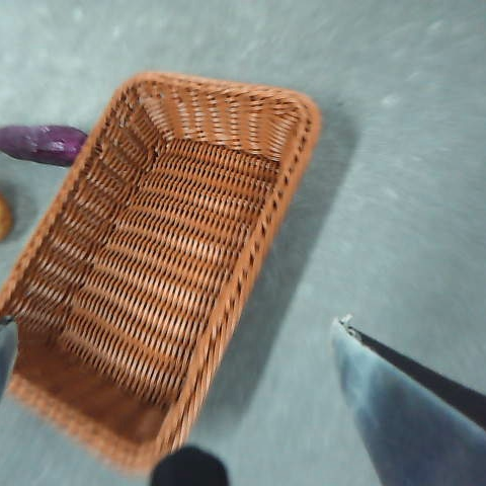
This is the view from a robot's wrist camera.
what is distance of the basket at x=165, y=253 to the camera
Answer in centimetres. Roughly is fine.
39
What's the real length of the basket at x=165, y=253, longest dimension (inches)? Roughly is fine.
11
